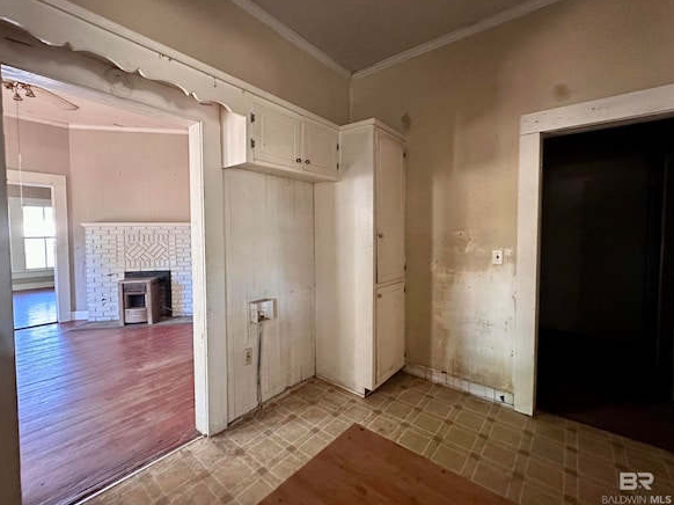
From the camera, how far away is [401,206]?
8.97ft

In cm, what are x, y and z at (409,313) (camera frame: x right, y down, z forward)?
(69, 58, 288)

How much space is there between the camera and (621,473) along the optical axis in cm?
178

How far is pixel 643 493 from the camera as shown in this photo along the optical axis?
166 cm

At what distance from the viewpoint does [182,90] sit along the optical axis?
165 cm

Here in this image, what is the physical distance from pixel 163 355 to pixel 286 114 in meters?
2.98

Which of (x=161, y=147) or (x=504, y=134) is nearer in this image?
(x=504, y=134)

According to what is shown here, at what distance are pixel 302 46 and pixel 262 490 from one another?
325 cm

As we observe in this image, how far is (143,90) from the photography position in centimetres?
159

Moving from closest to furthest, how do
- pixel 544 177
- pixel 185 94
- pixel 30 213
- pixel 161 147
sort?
pixel 185 94
pixel 544 177
pixel 161 147
pixel 30 213

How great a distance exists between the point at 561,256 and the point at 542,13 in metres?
2.59

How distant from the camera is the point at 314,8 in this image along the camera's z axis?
218cm

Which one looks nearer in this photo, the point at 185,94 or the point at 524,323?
the point at 185,94

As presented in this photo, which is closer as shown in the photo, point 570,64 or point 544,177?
point 570,64

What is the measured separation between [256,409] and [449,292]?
6.12 feet

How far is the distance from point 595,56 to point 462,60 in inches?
34.6

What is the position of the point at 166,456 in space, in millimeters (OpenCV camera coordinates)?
(-1060, 1261, 1828)

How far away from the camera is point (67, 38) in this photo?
3.84 ft

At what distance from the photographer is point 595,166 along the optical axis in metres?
3.38

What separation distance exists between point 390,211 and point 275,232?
1.01 meters

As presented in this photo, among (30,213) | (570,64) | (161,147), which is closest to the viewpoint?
(570,64)

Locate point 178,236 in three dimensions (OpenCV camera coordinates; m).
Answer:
(-2.71, -0.27, 4.96)

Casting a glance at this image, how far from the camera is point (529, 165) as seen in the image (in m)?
2.21
